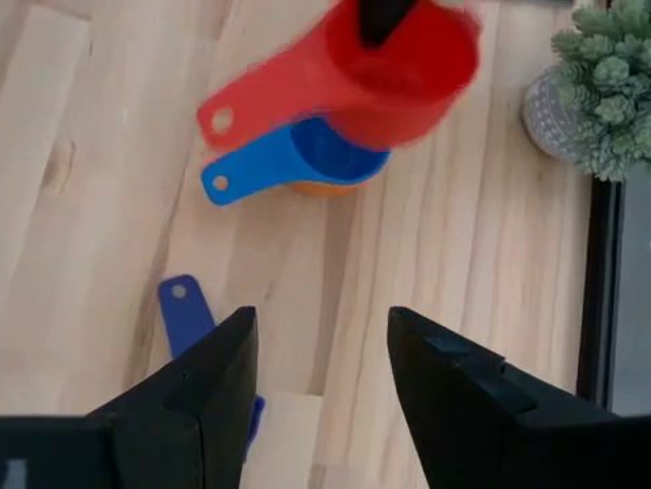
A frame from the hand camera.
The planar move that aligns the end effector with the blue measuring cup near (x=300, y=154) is 1 millimeter left and 11 millimeters up.
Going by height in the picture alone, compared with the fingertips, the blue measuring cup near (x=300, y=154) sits higher.
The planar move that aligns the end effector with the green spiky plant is 249 millimeters right and 67 millimeters up.
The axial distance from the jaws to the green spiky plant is 249 millimeters.
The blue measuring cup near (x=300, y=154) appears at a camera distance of 292 millimeters.
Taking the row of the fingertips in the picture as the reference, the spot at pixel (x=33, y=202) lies above it.
